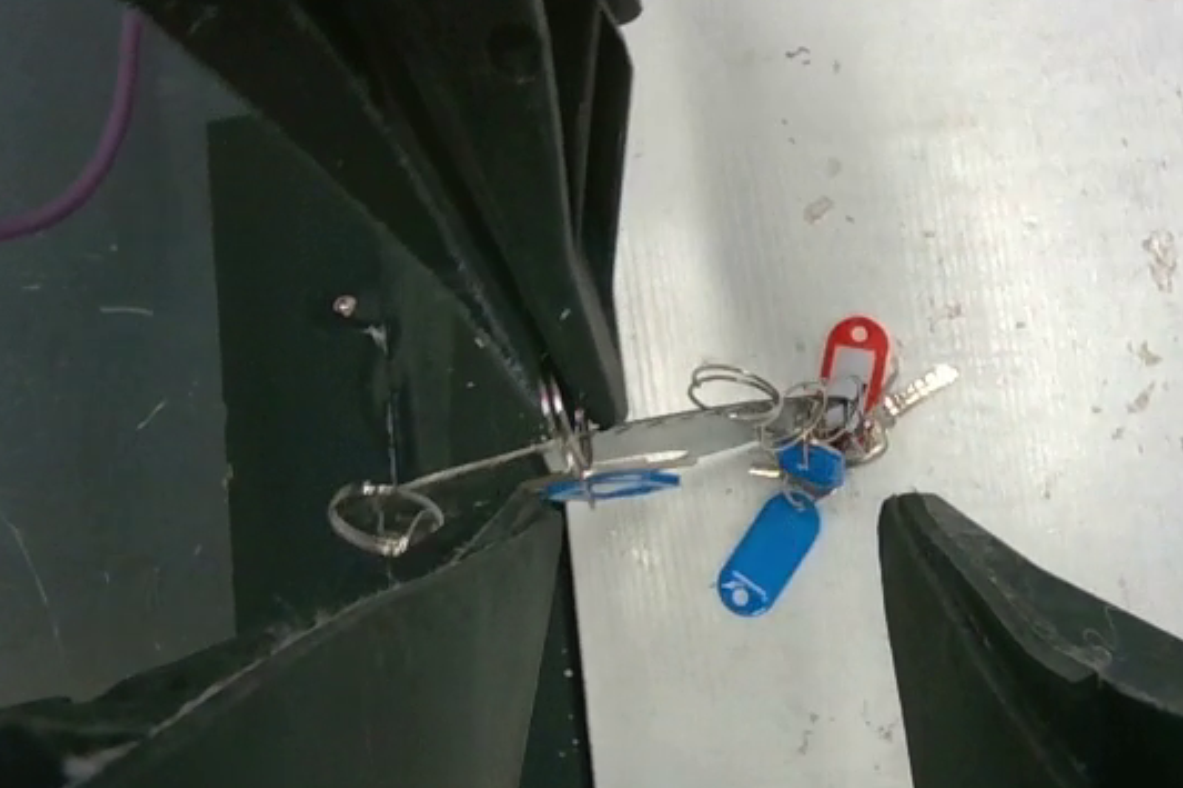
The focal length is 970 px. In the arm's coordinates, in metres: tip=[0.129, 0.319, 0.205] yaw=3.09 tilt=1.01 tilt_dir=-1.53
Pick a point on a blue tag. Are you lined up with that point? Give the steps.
Blue tag: at (782, 536)
Spot straight below the gripper: (807, 515)
Gap right in the image: about -0.009 m
Gap up in the image: about -0.007 m
Image right, in the arm's axes = (cos(yaw), sin(yaw)) = (cos(3.09), sin(3.09)) = (-0.999, 0.052)
Image up, in the arm's axes = (-sin(yaw), cos(yaw)) = (-0.052, -0.999)
Move = gap right * image right + gap up * image up = -0.009 * (-0.999, 0.052) + (-0.007) * (-0.052, -0.999) = (0.009, 0.007) m
Goal = tip + move = (0.129, 0.319) + (0.009, 0.007) = (0.138, 0.326) m
Distance to move = sqrt(0.009^2 + 0.007^2) = 0.011 m
Lined up (within 0.02 m)? 0.011 < 0.02, so yes
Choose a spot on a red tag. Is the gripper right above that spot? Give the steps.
Red tag: at (860, 338)
Spot straight below the gripper: (807, 515)
Gap right in the image: about 0.020 m
Gap up in the image: about 0.064 m
Image right, in the arm's axes = (cos(yaw), sin(yaw)) = (cos(3.09), sin(3.09)) = (-0.999, 0.052)
Image up, in the arm's axes = (-sin(yaw), cos(yaw)) = (-0.052, -0.999)
Move = gap right * image right + gap up * image up = 0.020 * (-0.999, 0.052) + 0.064 * (-0.052, -0.999) = (-0.023, -0.063) m
Goal = tip + move = (0.129, 0.319) + (-0.023, -0.063) = (0.106, 0.256) m
Distance to move = sqrt((-0.023)^2 + (-0.063)^2) = 0.067 m
Lined up (within 0.02 m)? 0.067 >= 0.02, so no
